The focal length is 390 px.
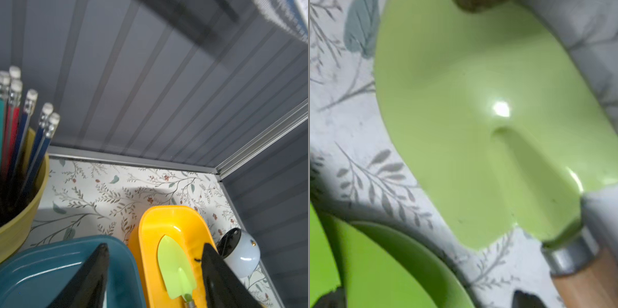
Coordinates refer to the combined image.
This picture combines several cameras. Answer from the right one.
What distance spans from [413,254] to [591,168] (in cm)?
8.5

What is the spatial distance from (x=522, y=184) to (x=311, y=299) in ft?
0.38

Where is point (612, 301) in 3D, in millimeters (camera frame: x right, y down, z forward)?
(48, 44, 140)

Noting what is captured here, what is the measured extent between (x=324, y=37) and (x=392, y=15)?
0.117 ft

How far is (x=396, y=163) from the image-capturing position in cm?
16.9

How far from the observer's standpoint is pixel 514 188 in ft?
0.49

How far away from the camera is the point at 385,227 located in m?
0.18

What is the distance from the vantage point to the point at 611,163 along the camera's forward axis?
136 mm

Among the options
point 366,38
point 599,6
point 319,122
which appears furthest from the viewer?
point 319,122

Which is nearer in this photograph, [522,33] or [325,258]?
[522,33]

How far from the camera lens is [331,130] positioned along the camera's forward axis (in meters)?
0.17

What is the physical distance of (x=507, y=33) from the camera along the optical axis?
0.13m

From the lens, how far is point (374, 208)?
182 millimetres

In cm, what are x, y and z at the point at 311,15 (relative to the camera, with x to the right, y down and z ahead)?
(-6.3, -5.4, 15.0)

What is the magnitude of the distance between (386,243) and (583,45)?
0.11 m

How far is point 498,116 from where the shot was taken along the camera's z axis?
145mm

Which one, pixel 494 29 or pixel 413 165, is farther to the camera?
pixel 413 165
